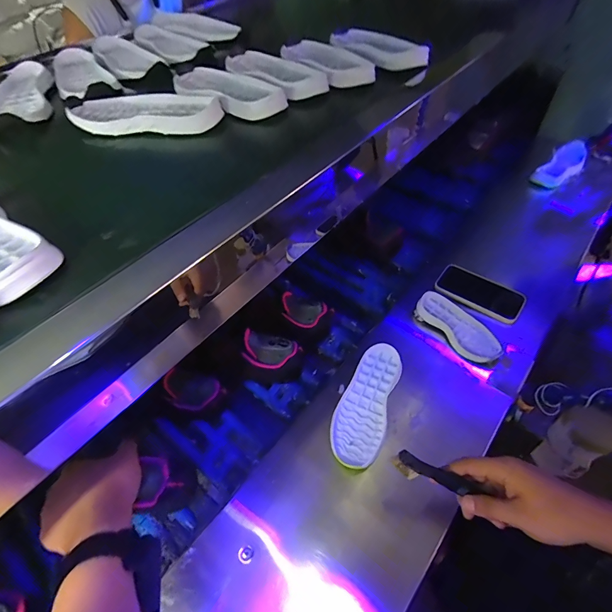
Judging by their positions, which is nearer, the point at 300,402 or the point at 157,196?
the point at 157,196

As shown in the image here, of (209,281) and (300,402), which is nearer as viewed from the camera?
(300,402)

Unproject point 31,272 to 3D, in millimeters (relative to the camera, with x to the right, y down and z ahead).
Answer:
(-226, -27, 293)

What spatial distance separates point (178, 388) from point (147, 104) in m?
0.413

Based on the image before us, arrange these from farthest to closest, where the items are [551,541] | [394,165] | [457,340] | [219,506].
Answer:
[394,165] > [457,340] > [219,506] > [551,541]

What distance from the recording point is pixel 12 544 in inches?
19.95

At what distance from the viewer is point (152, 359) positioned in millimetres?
667

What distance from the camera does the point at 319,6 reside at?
1.286 meters

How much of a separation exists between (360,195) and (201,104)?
790mm

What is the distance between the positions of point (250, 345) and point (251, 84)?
395mm

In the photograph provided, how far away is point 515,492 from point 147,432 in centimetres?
56.2

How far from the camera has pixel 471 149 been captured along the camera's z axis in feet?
3.226

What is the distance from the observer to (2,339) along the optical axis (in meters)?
0.270

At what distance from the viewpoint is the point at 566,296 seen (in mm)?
929

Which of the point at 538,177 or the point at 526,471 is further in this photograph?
the point at 538,177

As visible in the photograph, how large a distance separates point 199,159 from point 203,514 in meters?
0.519

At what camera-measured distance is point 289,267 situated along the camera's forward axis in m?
0.799

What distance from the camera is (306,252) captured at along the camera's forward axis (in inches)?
31.43

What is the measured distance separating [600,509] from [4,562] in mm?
738

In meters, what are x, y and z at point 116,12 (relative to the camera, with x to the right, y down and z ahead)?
(-0.675, -1.043, 1.264)

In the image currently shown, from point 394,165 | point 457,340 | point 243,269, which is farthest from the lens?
point 394,165

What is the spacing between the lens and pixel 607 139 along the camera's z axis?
58.3cm

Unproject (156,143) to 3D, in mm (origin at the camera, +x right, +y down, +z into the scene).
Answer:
(-201, -219, 478)
